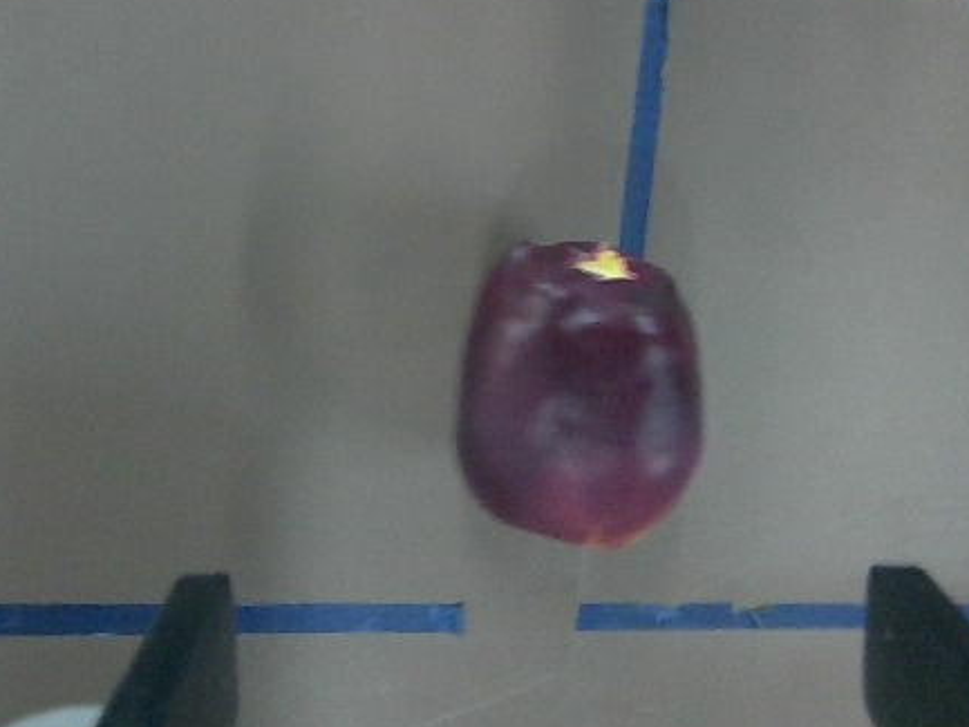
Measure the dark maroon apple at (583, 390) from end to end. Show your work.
Physical size ≈ 9.1 cm
Opposite edges: (566, 540), (601, 245)
Size in the image = √((601 − 566)² + (540 − 245)²) = 297 px
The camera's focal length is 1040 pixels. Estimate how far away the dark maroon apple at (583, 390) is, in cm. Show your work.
Depth = focal length × physical size ÷ size in the image = 1040 × 9.1 ÷ 297 = 31.9 cm
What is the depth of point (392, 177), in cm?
33.1
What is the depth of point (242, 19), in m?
0.32
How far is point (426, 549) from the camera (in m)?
0.34
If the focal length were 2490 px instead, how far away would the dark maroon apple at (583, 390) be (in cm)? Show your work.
Depth = focal length × physical size ÷ size in the image = 2490 × 9.1 ÷ 297 = 76.3 cm
